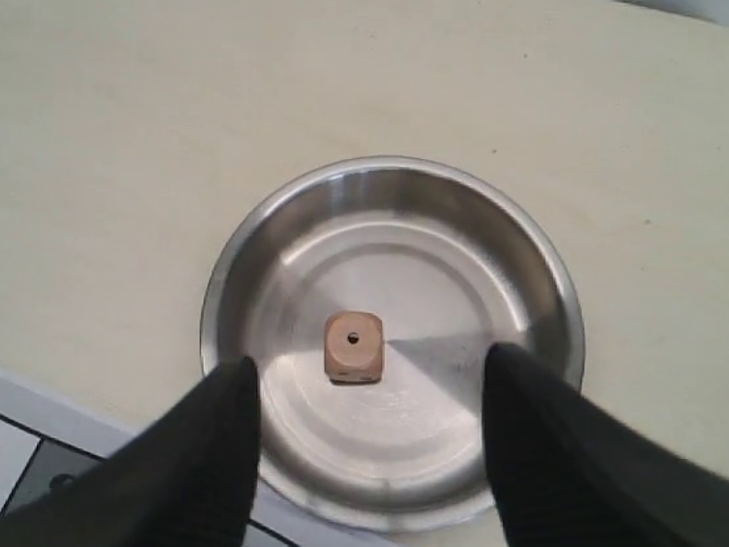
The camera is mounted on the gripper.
Query: Tell me how far it is between the die at x=352, y=347 and the spot at pixel x=33, y=282. I need it in centimetres. Digits only.
Result: 18.4
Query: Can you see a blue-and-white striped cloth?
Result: no
Query: Estimate the distance from the camera to the round steel bowl at x=452, y=476. I need it in centimetres. Digits only.
Result: 31.7
